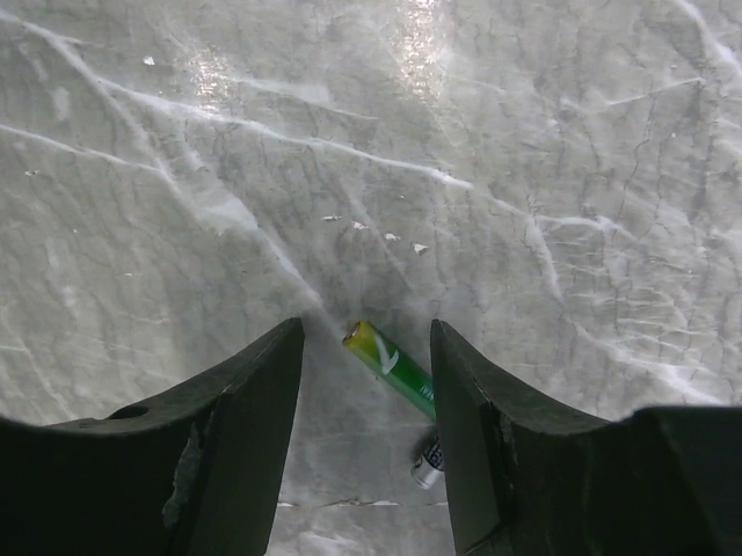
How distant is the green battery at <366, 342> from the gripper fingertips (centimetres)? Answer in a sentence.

Right now, the green battery at <366, 342> is 0.4 cm from the gripper tips.

